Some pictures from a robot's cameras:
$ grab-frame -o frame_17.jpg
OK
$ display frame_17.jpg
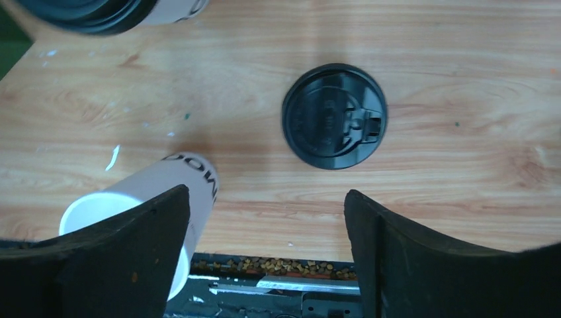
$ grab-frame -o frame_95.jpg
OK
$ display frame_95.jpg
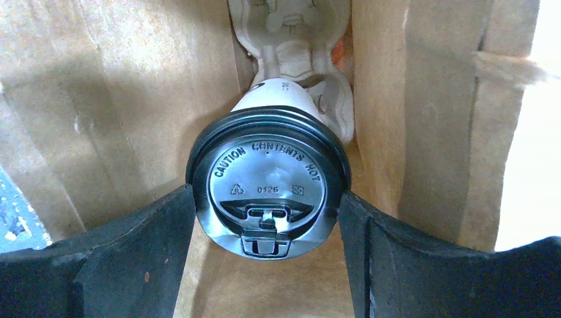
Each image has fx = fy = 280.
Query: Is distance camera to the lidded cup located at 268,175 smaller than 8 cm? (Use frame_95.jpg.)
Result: no
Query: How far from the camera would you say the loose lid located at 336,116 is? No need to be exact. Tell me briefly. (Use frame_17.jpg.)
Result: Maybe 23 cm.
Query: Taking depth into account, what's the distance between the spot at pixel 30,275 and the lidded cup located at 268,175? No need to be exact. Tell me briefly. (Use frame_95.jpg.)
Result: Roughly 10 cm in a straight line.
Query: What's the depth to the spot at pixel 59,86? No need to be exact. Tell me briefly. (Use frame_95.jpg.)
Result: Roughly 10 cm.
